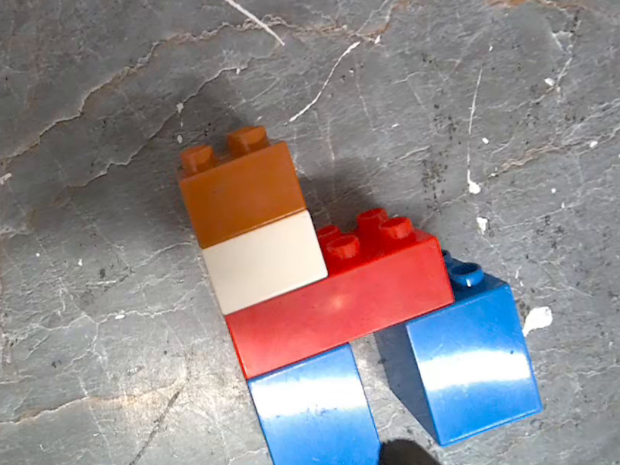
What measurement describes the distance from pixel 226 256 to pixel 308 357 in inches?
1.44

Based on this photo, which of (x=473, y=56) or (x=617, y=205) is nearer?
(x=473, y=56)

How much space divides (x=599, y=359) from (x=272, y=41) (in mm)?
154

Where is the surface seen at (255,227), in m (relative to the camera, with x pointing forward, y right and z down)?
(0.142, -0.016, -0.001)

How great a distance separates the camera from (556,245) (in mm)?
205

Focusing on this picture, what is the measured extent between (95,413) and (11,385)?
0.101 ft

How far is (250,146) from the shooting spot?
5.64 inches

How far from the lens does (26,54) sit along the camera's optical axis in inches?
5.63

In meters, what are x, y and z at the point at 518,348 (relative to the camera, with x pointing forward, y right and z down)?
(0.170, 0.055, 0.030)

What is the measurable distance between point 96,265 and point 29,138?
0.045 metres

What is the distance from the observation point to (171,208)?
165 mm

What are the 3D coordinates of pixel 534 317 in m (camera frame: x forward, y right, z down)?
(0.208, 0.072, 0.026)

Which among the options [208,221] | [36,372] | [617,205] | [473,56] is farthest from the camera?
[617,205]

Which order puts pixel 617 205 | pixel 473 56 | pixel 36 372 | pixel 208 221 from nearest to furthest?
pixel 208 221
pixel 36 372
pixel 473 56
pixel 617 205

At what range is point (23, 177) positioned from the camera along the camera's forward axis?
0.149m

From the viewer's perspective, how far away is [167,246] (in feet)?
0.547

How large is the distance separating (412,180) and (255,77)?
6.2 cm

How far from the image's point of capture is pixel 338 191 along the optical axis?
7.10 inches

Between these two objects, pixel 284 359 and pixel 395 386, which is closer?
pixel 284 359

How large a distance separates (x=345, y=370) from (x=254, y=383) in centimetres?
2.6

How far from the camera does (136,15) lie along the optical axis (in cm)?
15.1

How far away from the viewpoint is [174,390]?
0.577ft
